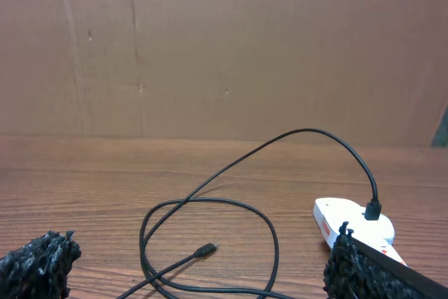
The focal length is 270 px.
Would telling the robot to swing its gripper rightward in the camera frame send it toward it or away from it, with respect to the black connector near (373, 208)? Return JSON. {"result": "toward it"}
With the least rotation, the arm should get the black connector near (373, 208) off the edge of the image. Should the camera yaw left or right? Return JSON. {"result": "left"}
